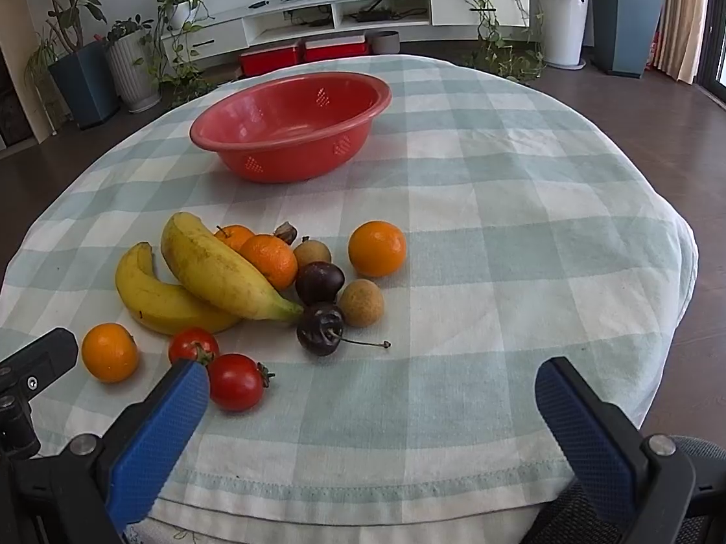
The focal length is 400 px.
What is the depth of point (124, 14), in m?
1.856
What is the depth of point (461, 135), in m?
0.392
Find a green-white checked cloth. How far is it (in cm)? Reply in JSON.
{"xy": [544, 249], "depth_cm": 26.2}
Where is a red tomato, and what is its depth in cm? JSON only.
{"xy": [194, 340], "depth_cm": 20.4}
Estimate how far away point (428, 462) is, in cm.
16.6
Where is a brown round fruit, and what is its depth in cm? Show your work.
Position in the image: (360, 302)
Edge pixels: (353, 281), (370, 324)
Apparent span = sqrt((370 - 353)^2 + (324 - 281)^2) = 46 px
Physical span ≈ 2.7 cm
Distance from the camera = focal length * physical span / apparent span = 400 * 2.7 / 46 = 23.5 cm
